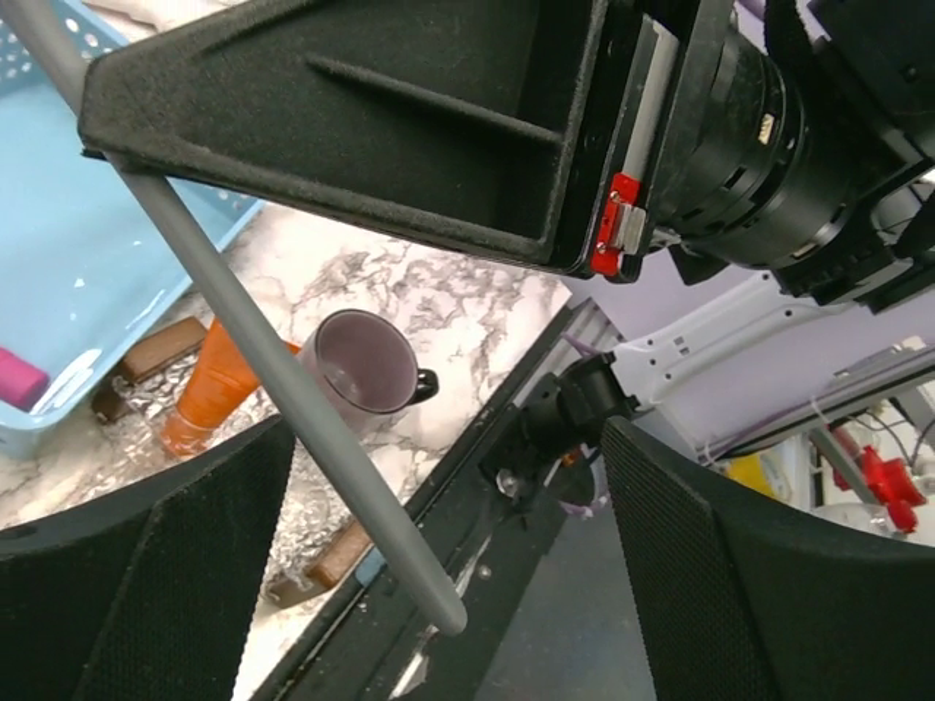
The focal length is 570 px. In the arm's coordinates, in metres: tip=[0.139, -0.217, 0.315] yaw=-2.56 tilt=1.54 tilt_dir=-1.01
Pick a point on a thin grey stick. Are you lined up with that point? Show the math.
Thin grey stick: pixel (53, 50)
Going straight down, the gripper lands at: (146, 636)
Error right in the image ~ -0.098 m
Error up in the image ~ 0.007 m
Image right, in the arm's axes = (cos(yaw), sin(yaw)) = (cos(-2.56), sin(-2.56)) = (-0.836, -0.549)
Image up, in the arm's axes = (-sin(yaw), cos(yaw)) = (0.549, -0.836)
Move = error right * image right + error up * image up = -0.098 * (-0.836, -0.549) + 0.007 * (0.549, -0.836) = (0.086, 0.048) m
Goal = tip + move = (0.139, -0.217) + (0.086, 0.048) = (0.225, -0.169) m
Distance to move = sqrt(0.086**2 + 0.048**2) = 0.098 m
Lined up (within 0.02 m)? 0.098 >= 0.02, so no
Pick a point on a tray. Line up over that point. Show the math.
Tray: pixel (92, 276)
Going straight down, the gripper lands at: (146, 636)
Error right in the image ~ -0.115 m
Error up in the image ~ 0.228 m
Image right, in the arm's axes = (cos(yaw), sin(yaw)) = (cos(-2.56), sin(-2.56)) = (-0.836, -0.549)
Image up, in the arm's axes = (-sin(yaw), cos(yaw)) = (0.549, -0.836)
Move = error right * image right + error up * image up = -0.115 * (-0.836, -0.549) + 0.228 * (0.549, -0.836) = (0.221, -0.127) m
Goal = tip + move = (0.139, -0.217) + (0.221, -0.127) = (0.360, -0.344) m
Distance to move = sqrt(0.221**2 + (-0.127)**2) = 0.255 m
Lined up to begin with (within 0.02 m)? 0.255 >= 0.02, so no
